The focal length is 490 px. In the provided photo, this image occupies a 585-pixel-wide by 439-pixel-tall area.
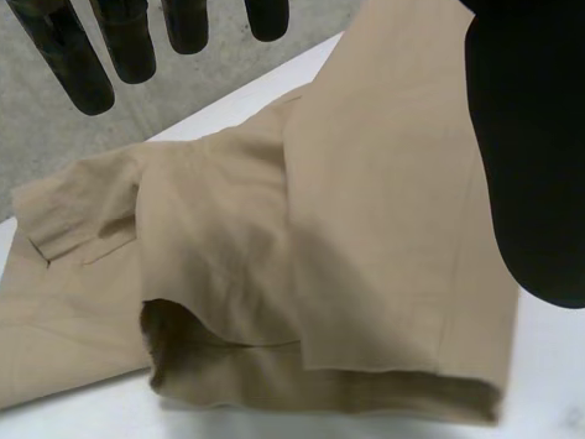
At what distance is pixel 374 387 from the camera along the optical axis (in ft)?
0.662

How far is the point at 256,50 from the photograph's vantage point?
0.772 meters

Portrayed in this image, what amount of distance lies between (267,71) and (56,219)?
0.504 metres

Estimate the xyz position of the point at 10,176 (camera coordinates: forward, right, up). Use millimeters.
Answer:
(638, -378, 58)

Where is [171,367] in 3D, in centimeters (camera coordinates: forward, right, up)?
(24.8, -6.3, -7.7)

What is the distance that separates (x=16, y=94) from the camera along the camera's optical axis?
1.990 ft

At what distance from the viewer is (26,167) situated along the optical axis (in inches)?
25.41

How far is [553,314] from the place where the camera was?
0.198 m

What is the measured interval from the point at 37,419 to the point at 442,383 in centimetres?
22.0

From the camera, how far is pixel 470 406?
0.181 meters

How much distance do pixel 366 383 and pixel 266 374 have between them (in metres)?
0.049

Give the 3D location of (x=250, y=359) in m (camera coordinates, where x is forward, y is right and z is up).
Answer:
(0.235, -0.021, -0.068)

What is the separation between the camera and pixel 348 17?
84.2 cm

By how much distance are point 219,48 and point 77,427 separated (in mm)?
611

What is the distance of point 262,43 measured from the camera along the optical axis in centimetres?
77.3

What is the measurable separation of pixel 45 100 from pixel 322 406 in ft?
1.930

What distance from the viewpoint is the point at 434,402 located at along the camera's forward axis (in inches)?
7.36
